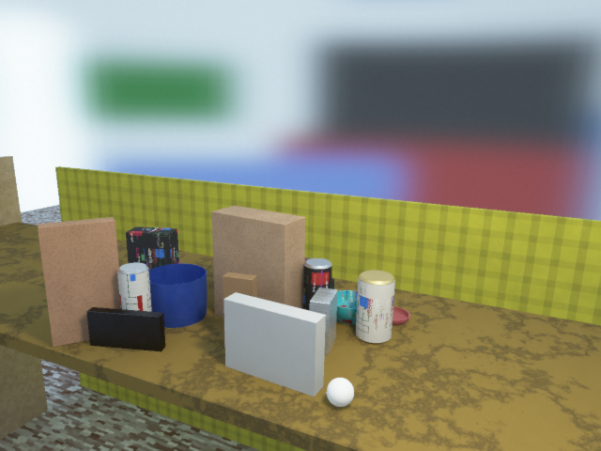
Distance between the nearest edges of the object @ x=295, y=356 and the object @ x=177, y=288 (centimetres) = 16
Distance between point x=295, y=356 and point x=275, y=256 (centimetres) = 21
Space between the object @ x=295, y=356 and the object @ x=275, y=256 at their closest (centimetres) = 10
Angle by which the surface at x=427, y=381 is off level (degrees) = 0
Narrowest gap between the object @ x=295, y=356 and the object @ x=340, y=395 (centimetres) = 2
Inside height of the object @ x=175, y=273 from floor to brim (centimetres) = 8
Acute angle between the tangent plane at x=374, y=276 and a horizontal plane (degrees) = 1
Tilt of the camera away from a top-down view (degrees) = 75
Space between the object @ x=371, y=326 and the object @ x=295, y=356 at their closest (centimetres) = 16
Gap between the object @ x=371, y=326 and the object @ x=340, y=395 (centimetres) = 17
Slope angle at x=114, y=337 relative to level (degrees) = 90
